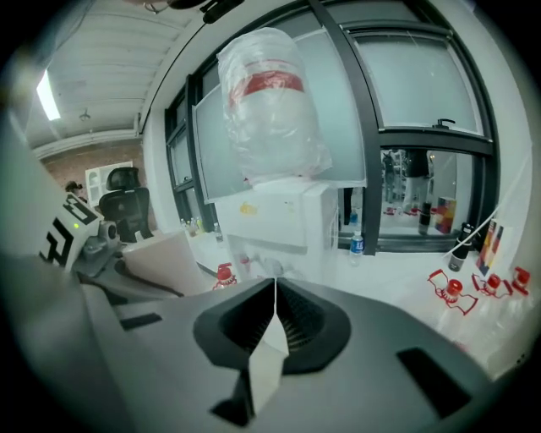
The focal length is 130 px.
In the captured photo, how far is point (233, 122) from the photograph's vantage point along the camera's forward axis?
27.1 cm

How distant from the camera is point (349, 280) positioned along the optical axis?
1.779 feet

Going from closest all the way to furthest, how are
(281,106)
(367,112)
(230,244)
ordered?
(281,106) < (230,244) < (367,112)

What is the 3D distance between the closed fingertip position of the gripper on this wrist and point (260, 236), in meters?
0.17

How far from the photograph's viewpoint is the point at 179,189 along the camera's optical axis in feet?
5.74

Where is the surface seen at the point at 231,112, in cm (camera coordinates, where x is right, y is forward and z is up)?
(-10.8, 26.6, 26.5)

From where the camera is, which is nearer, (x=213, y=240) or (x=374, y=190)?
(x=374, y=190)

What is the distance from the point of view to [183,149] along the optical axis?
1.49 metres

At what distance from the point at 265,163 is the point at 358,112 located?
64.4 cm

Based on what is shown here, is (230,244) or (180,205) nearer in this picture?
(230,244)

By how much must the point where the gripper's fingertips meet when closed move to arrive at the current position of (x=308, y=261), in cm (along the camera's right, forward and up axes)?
(7.7, 13.3, -3.6)

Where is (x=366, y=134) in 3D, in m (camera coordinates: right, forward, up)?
(0.467, 0.496, 0.411)

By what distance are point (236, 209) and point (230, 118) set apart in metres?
0.24

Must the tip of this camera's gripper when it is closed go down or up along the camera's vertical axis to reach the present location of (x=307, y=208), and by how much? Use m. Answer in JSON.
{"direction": "up", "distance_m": 0.066}

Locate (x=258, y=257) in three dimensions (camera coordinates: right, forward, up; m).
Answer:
(-0.044, 0.358, -0.118)

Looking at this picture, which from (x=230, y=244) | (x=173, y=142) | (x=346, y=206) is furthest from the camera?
(x=173, y=142)

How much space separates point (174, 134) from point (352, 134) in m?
2.19

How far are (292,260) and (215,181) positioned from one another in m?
1.29

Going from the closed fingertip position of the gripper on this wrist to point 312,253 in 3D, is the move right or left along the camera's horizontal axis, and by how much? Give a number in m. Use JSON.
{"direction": "right", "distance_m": 0.079}

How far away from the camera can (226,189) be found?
123.7 cm

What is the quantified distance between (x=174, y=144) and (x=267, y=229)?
2394 mm

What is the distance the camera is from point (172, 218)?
1.85 meters

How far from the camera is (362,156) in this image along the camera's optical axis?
598 millimetres

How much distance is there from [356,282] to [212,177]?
1.53 meters

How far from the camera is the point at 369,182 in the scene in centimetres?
56.3

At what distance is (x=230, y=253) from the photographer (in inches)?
14.89

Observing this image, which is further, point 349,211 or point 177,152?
point 177,152
